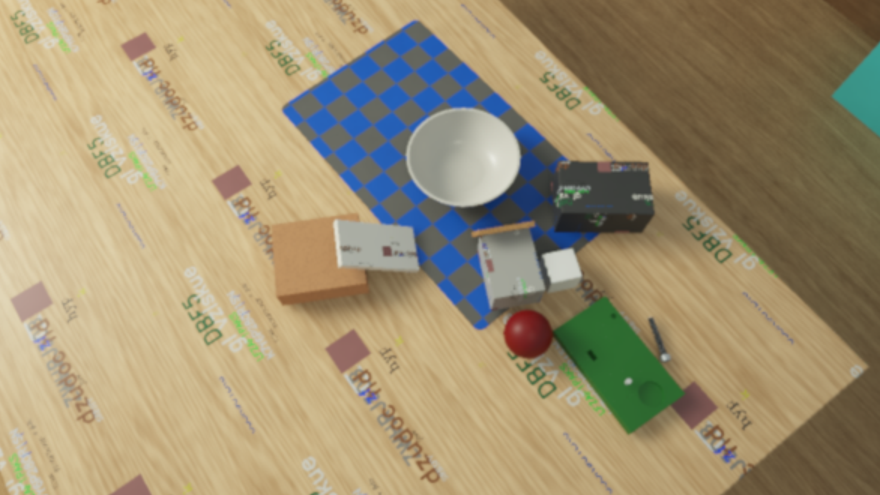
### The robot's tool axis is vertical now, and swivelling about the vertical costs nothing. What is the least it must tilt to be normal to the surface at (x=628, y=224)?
90 deg

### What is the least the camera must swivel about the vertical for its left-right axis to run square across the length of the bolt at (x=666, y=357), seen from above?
13 deg

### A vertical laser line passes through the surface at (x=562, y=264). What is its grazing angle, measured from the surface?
90 deg

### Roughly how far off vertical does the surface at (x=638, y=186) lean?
90 deg

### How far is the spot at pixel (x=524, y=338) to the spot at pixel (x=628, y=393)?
13.6 centimeters

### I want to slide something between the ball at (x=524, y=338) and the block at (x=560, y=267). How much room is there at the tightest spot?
3.8 centimeters

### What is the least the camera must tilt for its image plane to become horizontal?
23 deg

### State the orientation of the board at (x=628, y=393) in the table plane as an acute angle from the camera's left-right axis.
56 deg

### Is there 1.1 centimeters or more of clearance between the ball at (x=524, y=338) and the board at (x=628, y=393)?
nope

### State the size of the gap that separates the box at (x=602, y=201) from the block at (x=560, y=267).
3.8 centimeters

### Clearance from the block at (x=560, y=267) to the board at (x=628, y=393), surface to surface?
3.0 centimeters

